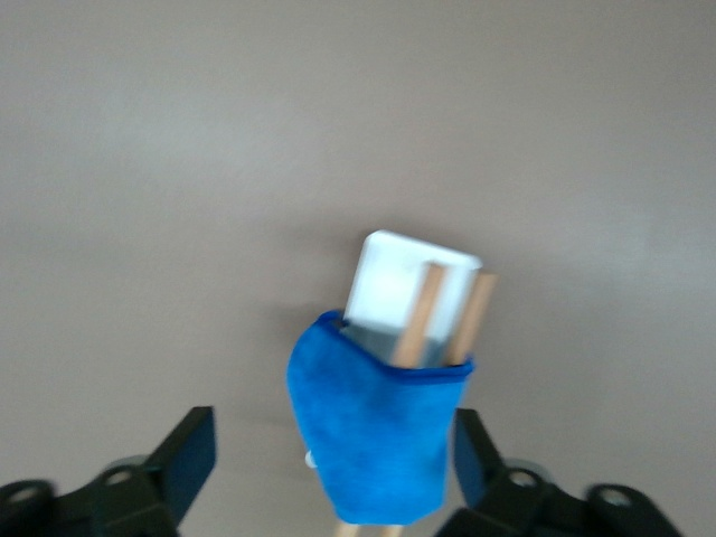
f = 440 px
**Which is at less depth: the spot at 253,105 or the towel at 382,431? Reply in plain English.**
Pretty sure it's the towel at 382,431.

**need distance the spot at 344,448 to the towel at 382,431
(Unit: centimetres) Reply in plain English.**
~3.1 centimetres

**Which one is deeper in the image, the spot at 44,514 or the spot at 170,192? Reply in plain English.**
The spot at 170,192 is deeper.

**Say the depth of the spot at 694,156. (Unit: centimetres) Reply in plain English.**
About 40.5 centimetres.

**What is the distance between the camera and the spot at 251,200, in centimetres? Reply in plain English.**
That's 38.9 centimetres.

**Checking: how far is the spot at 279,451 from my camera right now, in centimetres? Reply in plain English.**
The depth is 42.8 centimetres.

